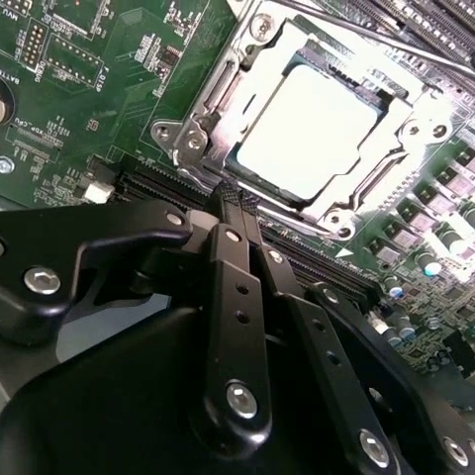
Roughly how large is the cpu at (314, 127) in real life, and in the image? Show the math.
Physical size ≈ 4.3 cm
Endpoints: (276, 185), (343, 86)
Size in the image = √((343 - 276)² + (185 - 86)²) = 120 px
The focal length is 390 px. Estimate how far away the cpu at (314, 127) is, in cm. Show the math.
Depth = focal length · physical size / size in the image = 390 · 4.3 / 120 = 14.0 cm
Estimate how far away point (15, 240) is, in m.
0.078
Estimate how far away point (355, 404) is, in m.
0.072
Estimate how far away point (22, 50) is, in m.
0.141
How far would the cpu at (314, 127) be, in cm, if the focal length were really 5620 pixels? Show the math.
Depth = focal length · physical size / size in the image = 5620 · 4.3 / 120 = 201.4 cm
